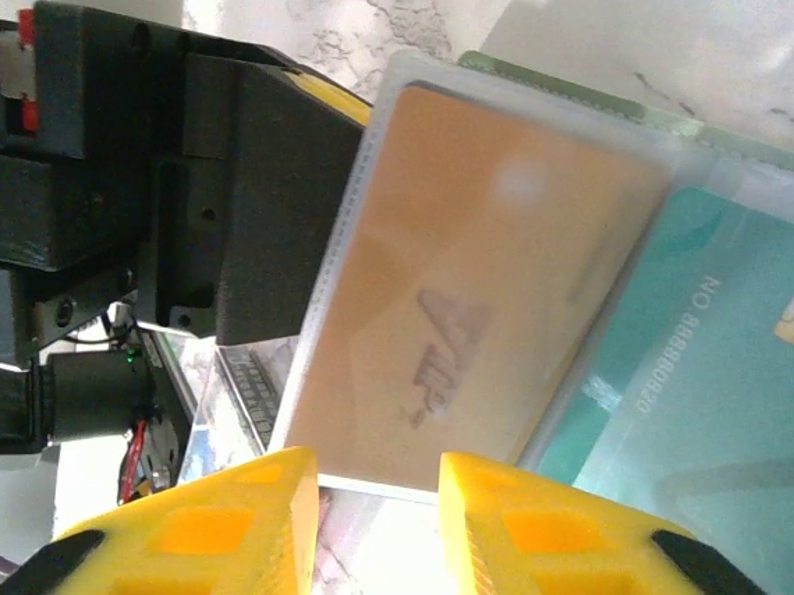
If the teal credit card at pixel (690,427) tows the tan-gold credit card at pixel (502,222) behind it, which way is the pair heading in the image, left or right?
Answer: right
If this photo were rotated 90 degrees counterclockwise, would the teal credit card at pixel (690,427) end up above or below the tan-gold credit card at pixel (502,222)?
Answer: above
